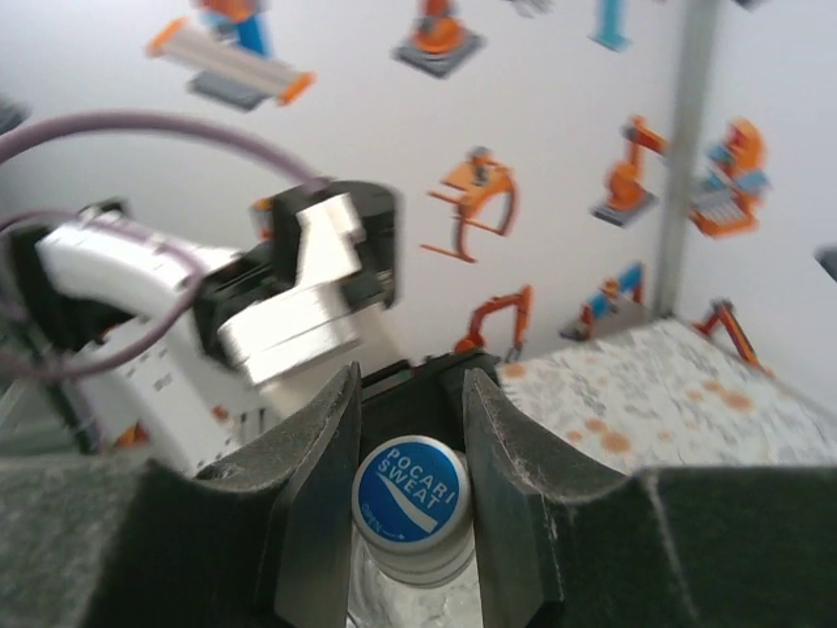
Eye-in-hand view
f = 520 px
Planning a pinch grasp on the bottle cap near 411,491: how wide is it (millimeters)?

About 26mm, judging by the image.

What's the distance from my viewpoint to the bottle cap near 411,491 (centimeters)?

That's 11.6cm.

